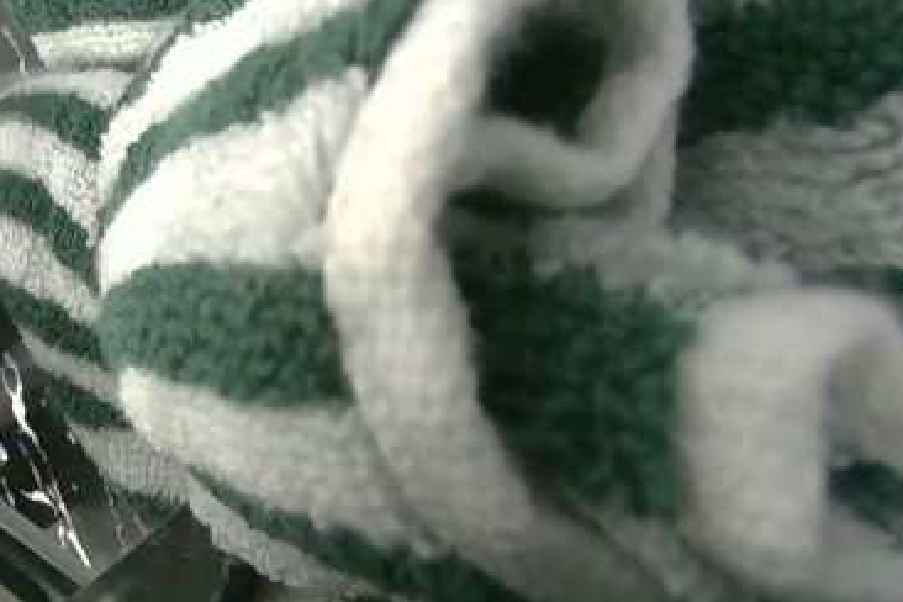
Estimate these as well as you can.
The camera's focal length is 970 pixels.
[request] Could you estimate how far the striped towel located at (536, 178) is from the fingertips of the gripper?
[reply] ~0.081 m.
